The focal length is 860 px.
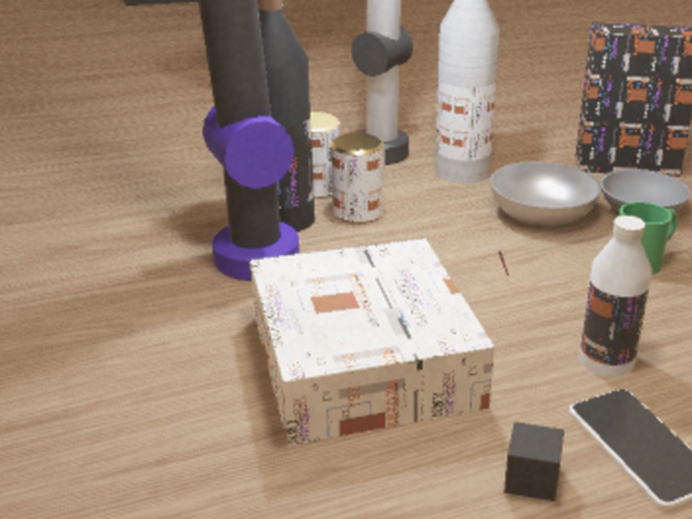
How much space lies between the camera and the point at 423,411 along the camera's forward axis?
0.85 m

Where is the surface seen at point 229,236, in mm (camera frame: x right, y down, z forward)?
(-147, -29, 1126)

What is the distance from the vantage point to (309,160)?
117.8 centimetres

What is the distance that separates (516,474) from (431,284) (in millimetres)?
252

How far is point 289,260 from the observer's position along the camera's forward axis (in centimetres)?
98.3

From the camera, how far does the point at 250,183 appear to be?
1036 millimetres

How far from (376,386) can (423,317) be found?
0.319 feet

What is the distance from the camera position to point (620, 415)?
838 millimetres

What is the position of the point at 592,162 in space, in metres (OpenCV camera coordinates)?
(0.398, -0.158, 1.362)

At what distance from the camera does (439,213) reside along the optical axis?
4.111 feet

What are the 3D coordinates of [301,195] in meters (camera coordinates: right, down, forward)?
(-0.058, -0.086, 1.186)

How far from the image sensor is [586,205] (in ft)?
3.81

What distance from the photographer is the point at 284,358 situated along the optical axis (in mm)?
822

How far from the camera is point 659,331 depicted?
97.8 cm
